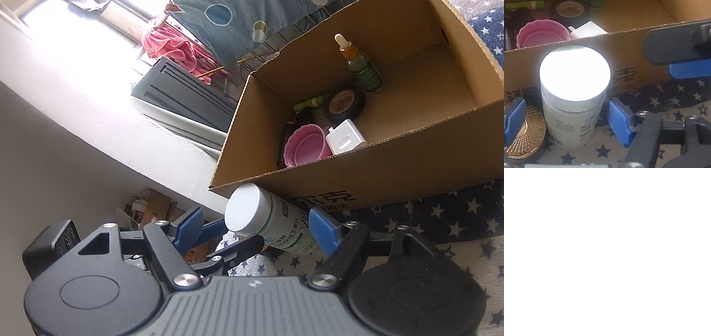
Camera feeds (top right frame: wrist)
- further back: the cardboard box near column 625, row 51 or the white-capped bottle near column 574, row 94: the cardboard box
- lens-to-surface at column 625, row 91 distance: 29.0 centimeters
- spatial distance the surface at column 527, row 11 to the white-capped bottle near column 574, row 94: 24.3 centimeters
- more distant: the surface at column 527, row 11 or the surface at column 603, row 147: the surface at column 527, row 11
